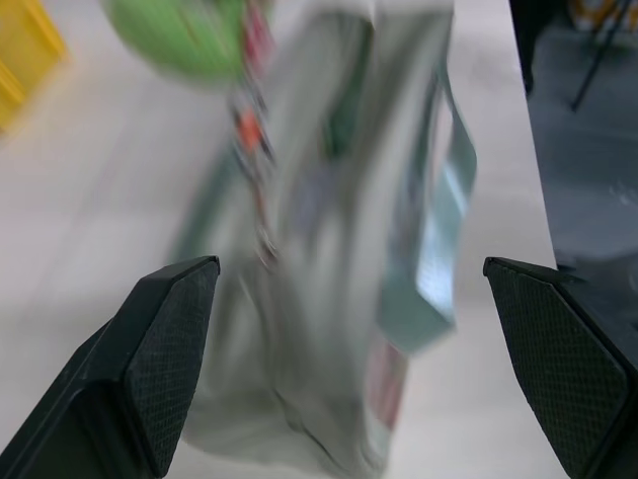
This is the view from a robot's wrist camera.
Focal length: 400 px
1. How far off is the surface at (616, 416) from whoever took this picture? Answer in cm.
The distance from the camera to the surface at (616, 416) comes out to 6.0 centimetres.
2. What is the Euclidean distance between the surface at (567, 355) and the surface at (152, 286)? Answer in cm.
distance from the surface at (567, 355) to the surface at (152, 286) is roughly 7.6 centimetres
3. Along the viewing direction, how far away is the surface at (152, 286)? Answer in cm.
The range from the camera to the surface at (152, 286) is 7.5 centimetres.
